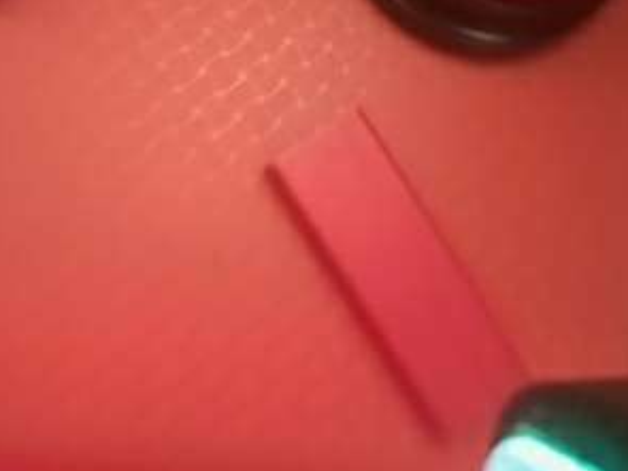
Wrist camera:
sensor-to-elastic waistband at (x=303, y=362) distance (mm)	no elastic waistband in this image
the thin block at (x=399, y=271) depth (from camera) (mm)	198
